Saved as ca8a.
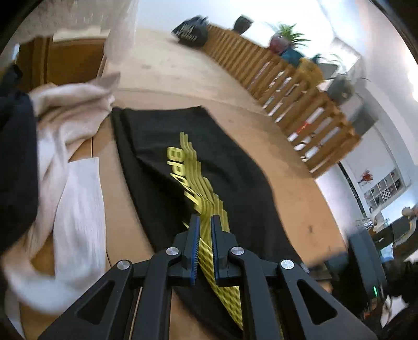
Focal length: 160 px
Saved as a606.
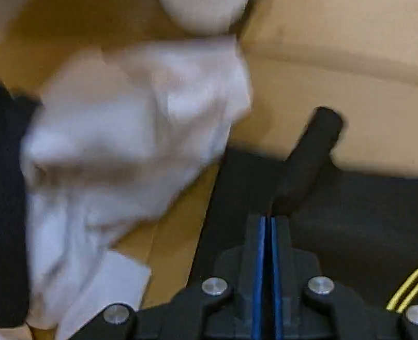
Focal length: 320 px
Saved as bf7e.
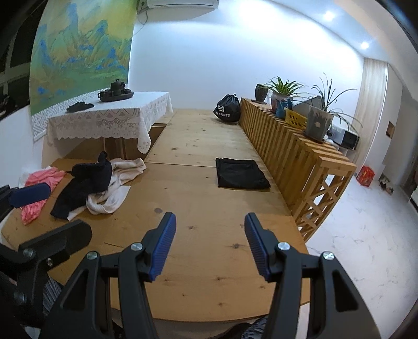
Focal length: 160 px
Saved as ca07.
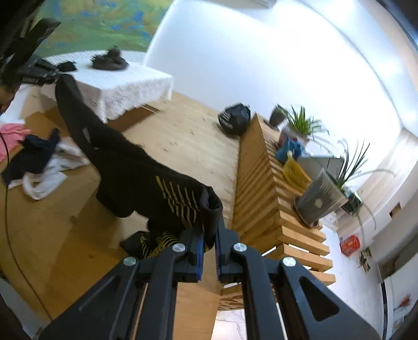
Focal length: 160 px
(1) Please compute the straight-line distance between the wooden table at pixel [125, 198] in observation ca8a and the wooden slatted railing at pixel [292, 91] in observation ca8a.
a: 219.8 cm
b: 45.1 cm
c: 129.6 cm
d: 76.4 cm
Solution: d: 76.4 cm
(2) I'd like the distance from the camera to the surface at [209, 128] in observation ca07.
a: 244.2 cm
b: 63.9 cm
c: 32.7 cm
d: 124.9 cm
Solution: d: 124.9 cm
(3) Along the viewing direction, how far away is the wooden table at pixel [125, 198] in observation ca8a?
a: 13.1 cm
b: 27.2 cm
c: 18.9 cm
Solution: c: 18.9 cm
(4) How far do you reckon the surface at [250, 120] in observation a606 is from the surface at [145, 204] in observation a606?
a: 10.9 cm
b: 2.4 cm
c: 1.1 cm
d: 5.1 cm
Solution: a: 10.9 cm
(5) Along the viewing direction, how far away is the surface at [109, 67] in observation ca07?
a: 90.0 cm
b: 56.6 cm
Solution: b: 56.6 cm
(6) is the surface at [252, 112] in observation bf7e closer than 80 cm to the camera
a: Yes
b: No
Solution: b: No
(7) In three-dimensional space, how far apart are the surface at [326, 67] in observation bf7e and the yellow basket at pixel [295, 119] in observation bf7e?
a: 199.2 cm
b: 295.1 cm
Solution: a: 199.2 cm
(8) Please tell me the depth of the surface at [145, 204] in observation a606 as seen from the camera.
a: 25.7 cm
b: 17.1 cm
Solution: a: 25.7 cm
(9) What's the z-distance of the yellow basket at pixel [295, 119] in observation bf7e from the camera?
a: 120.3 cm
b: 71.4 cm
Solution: b: 71.4 cm
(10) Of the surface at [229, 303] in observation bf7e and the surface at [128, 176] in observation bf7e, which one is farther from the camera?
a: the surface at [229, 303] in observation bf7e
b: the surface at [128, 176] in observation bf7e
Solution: b: the surface at [128, 176] in observation bf7e
